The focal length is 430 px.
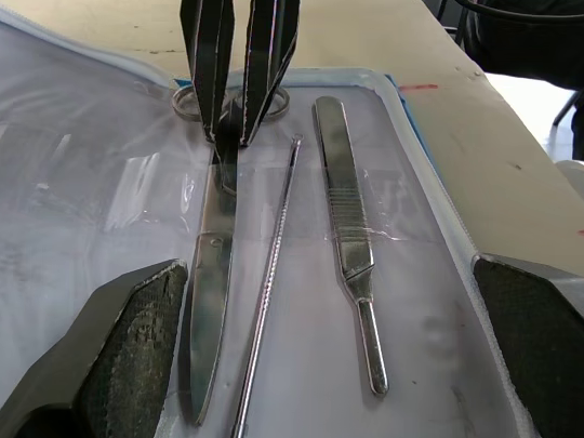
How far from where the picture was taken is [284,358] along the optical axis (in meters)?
0.089

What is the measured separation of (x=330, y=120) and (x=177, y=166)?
0.057 m

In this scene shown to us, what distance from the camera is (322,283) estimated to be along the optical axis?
0.338ft

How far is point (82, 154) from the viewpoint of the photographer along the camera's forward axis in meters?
0.130

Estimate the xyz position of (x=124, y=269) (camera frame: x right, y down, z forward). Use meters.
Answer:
(-0.041, 0.012, 0.102)

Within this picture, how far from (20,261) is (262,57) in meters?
0.089

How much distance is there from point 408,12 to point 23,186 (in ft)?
0.780

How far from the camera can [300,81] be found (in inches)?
6.85

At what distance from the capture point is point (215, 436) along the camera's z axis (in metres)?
0.077

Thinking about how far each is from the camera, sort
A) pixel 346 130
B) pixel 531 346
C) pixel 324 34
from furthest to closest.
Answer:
pixel 324 34 > pixel 346 130 > pixel 531 346

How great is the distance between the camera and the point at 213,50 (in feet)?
0.437

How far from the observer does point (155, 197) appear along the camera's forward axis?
0.120 meters

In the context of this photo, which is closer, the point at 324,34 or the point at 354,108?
the point at 354,108

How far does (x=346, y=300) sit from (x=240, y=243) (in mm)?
31

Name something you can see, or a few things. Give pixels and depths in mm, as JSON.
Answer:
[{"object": "thin probe", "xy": [265, 306], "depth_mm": 98}]

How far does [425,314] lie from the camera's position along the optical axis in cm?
9.7

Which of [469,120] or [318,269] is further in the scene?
[469,120]

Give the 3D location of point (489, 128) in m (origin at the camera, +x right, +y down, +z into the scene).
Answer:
(0.078, -0.036, 0.168)
